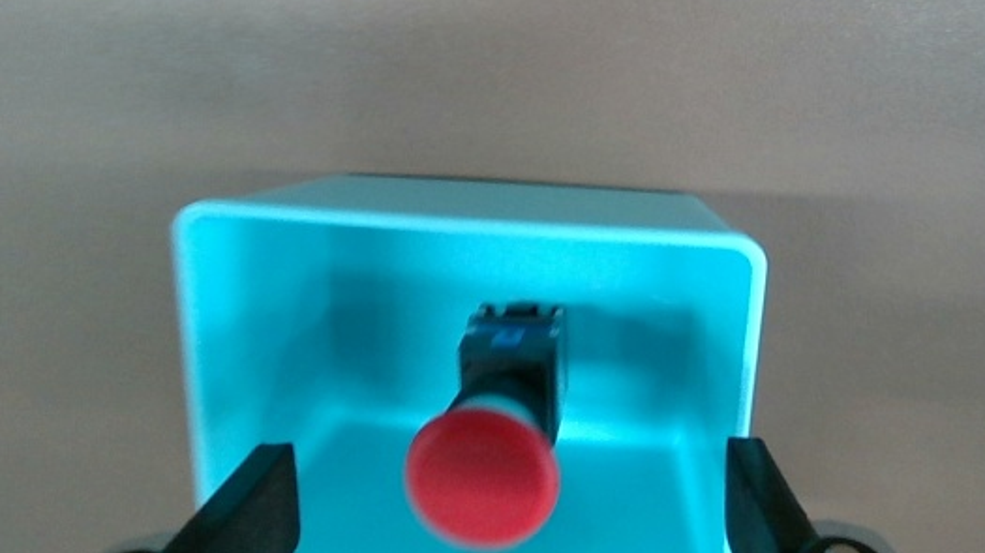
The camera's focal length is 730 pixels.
How wide should I open the fingers to get around the red button? Tell me briefly.

Something like 38 millimeters.

How far from the camera would you say the red button is? Answer in a sentence.

I'd estimate 179 millimeters.

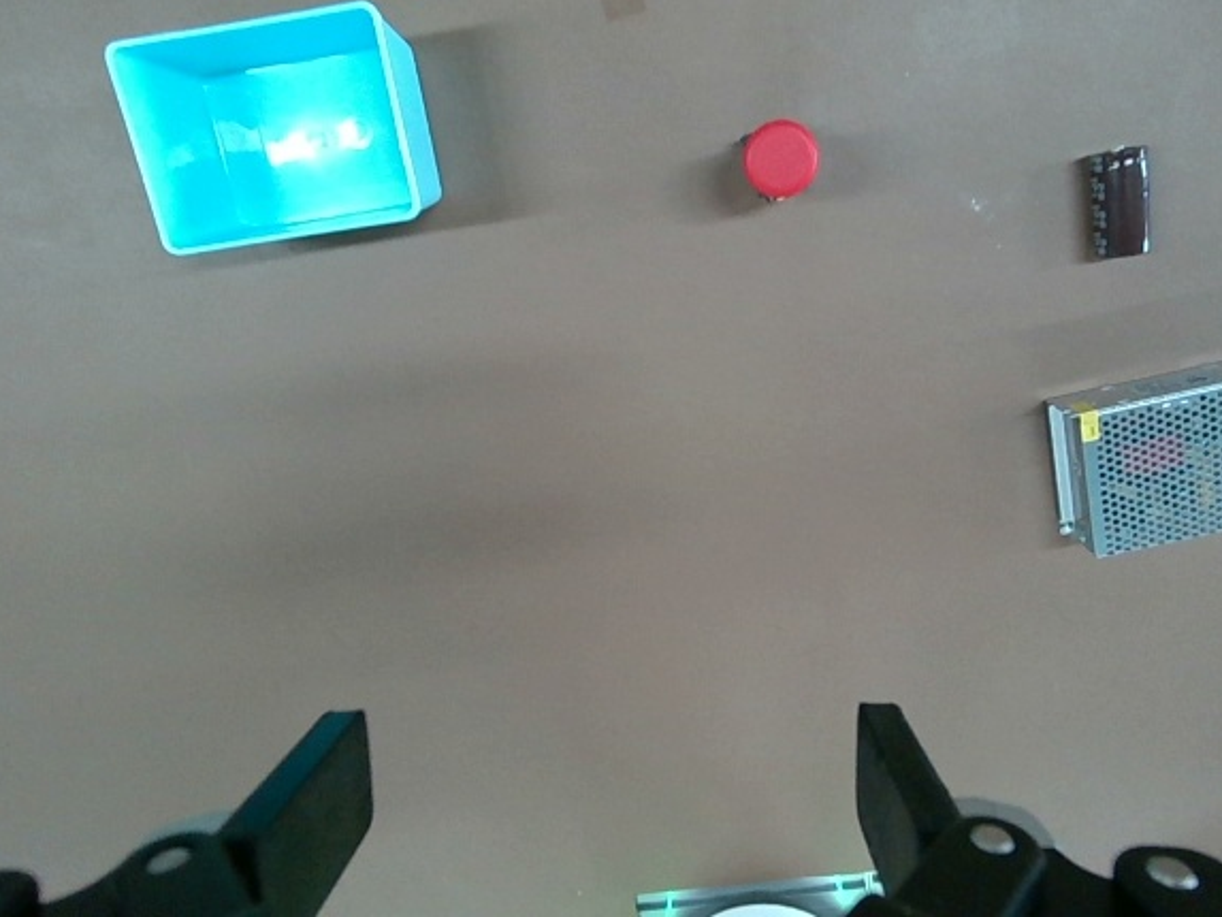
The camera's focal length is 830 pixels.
How far from the camera would you say the red button is? Answer in a sentence.

I'd estimate 423 millimeters.

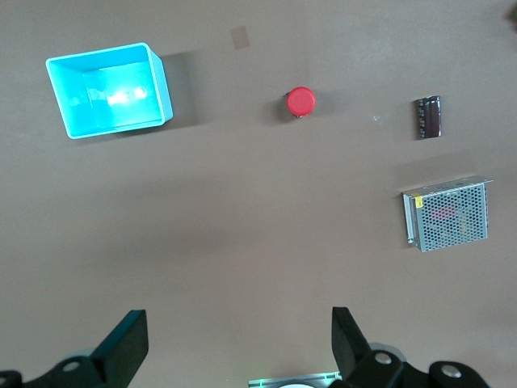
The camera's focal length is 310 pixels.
How far from the camera would you say the red button is? Answer in a sentence.

I'd estimate 424 millimeters.

